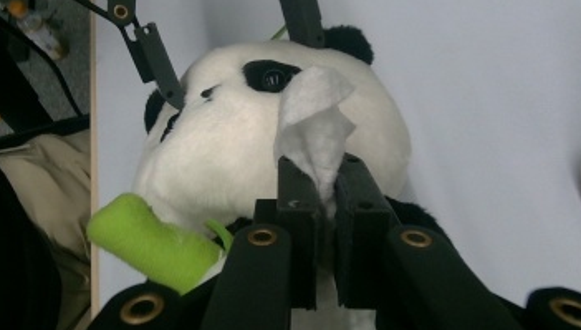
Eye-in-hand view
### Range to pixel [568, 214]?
around 23.5 centimeters

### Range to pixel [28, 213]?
around 32.4 centimeters

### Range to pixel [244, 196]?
around 12.6 centimeters

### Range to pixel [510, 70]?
around 27.6 centimeters

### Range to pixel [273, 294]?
around 5.5 centimeters

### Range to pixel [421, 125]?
around 25.9 centimeters

